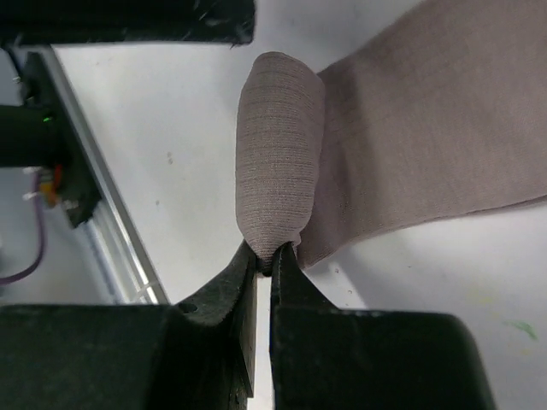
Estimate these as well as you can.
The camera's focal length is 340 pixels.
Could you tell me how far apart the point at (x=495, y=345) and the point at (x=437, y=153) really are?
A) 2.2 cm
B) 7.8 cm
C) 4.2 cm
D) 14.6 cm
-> B
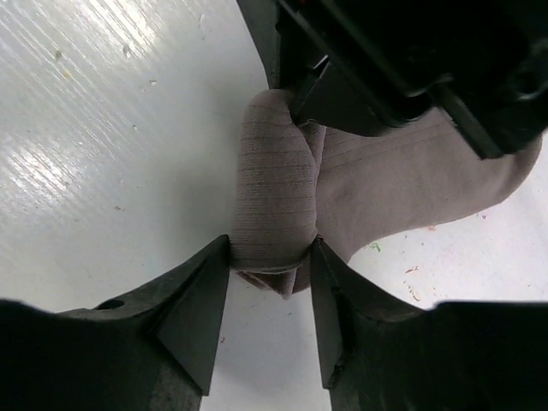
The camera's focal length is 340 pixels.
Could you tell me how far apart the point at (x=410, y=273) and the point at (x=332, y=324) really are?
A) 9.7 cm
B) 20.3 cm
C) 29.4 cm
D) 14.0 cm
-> D
